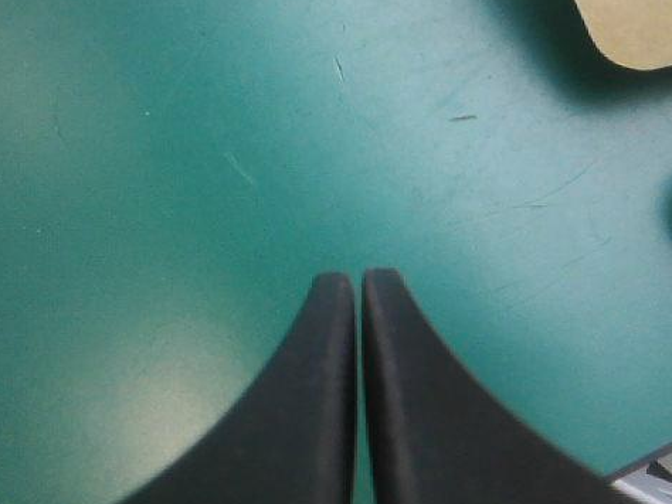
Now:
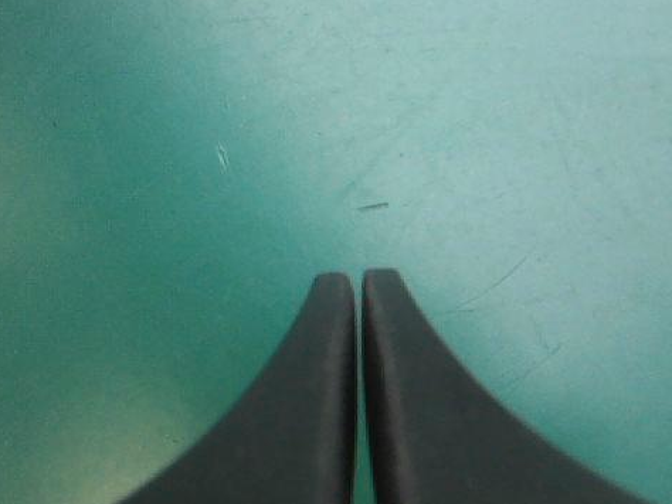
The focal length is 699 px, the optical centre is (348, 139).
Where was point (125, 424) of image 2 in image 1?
[257, 272]
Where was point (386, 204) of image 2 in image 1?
[474, 117]
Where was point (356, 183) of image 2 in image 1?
[450, 97]
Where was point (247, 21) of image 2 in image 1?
out of view
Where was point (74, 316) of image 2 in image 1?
[218, 188]
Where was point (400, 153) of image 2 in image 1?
[489, 75]
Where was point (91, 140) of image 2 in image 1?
[232, 49]
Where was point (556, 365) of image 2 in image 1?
[606, 254]
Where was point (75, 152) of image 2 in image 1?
[219, 58]
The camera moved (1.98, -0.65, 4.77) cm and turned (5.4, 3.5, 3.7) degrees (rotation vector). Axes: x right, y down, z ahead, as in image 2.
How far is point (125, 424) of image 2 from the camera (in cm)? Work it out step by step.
Same point in image 1: (257, 272)
Lens distortion: small
With the camera's turn undone = (257, 272) rotated by (-5.4, -3.5, -3.7) degrees = (222, 351)
Parallax in x = 222 - 125 = 97 px
Pixels from centre = 222 - 348 = -126 px
Depth = (focal length · move right - pixels from centre · move ahead) / parallax = (699 · 1.98 - (-126) · 4.77) / 97 = (1384.02 - (-601.02)) / 97 = 1985.04 / 97 = 20.5 cm
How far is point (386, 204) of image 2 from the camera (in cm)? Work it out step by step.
Same point in image 1: (474, 117)
Lens distortion: small
With the camera's turn undone = (474, 117) rotated by (-5.4, -3.5, -3.7) degrees = (431, 176)
Parallax in x = 431 - 386 = 45 px
Pixels from centre = 431 - 348 = 83 px
Depth = (focal length · move right - pixels from centre · move ahead) / parallax = (699 · 1.98 - 83 · 4.77) / 45 = (1384.02 - 395.91) / 45 = 988.11 / 45 = 22.0 cm
